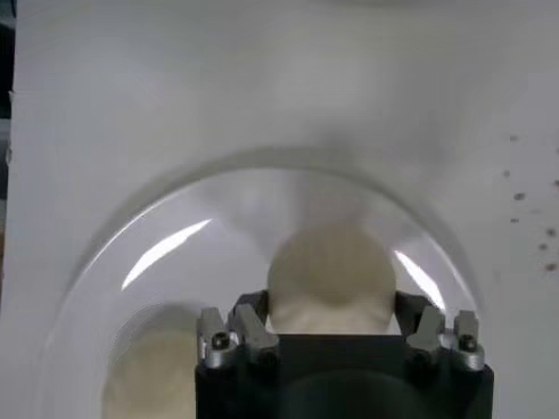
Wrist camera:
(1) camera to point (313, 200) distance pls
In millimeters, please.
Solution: 280mm.
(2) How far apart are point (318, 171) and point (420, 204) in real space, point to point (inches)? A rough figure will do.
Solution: 3in.
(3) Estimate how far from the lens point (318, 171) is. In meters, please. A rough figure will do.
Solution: 0.30m.
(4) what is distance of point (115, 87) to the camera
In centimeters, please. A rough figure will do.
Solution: 31cm.
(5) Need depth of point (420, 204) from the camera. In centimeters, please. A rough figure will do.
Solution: 29cm.
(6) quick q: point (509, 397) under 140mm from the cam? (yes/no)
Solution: No.
